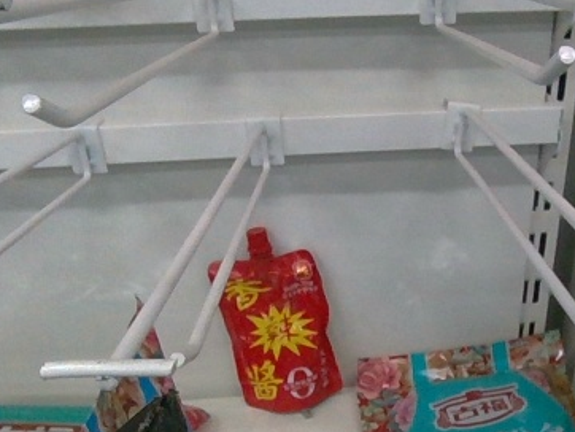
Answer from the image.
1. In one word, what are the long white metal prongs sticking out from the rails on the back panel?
Hooks
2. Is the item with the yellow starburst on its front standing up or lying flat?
Standing upright
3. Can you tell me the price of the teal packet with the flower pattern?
No, I can't tell its price from this photo.
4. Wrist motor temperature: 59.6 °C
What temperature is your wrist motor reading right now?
59.6 °C
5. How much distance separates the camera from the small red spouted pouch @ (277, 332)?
56.8 cm from the camera.
